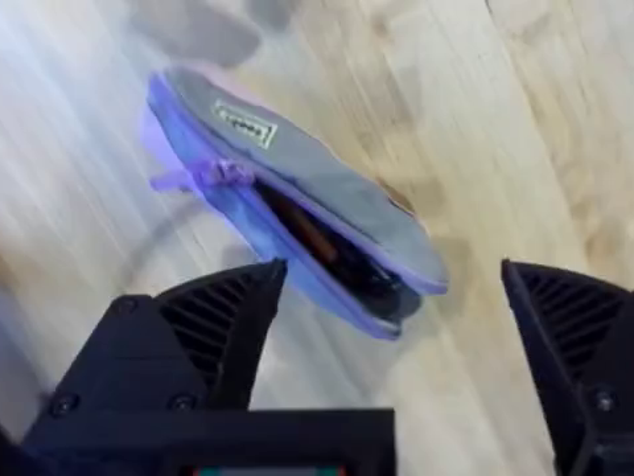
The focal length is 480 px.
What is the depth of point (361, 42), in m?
0.351
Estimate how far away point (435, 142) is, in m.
0.374
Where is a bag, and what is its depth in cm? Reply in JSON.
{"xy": [260, 185], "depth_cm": 26.7}
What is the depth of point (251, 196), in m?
0.260
